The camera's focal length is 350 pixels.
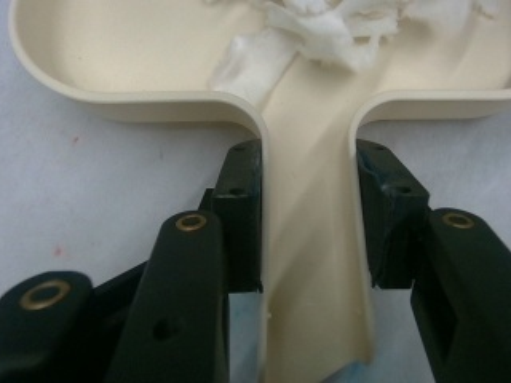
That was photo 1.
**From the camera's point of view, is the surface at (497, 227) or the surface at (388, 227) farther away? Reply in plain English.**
That would be the surface at (497, 227).

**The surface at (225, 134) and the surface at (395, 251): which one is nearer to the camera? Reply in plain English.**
The surface at (395, 251) sits closer.

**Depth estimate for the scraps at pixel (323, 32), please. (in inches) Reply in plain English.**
Depth: 4.1 in.

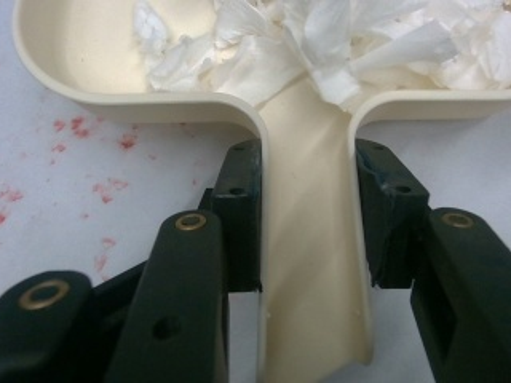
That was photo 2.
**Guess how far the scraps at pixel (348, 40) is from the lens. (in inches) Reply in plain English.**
The depth is 3.8 in.

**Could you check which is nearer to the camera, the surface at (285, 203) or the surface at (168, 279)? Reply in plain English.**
Going with the surface at (168, 279).

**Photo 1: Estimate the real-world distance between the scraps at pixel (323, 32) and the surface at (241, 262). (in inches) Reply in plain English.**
I get 2.9 in.

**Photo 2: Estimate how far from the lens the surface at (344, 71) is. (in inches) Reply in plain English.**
Roughly 3.9 in from the viewpoint.

